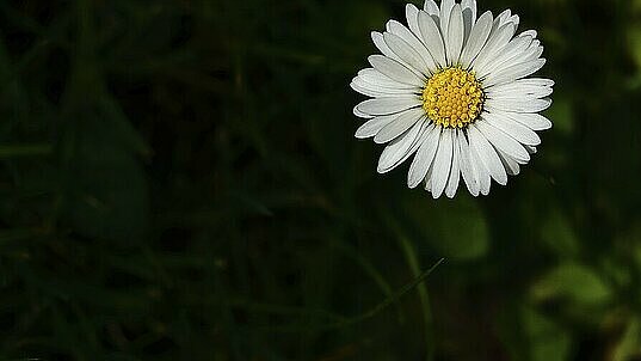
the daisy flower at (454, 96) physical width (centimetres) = 2
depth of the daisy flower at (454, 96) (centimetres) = 17
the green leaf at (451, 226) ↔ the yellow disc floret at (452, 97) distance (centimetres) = 4
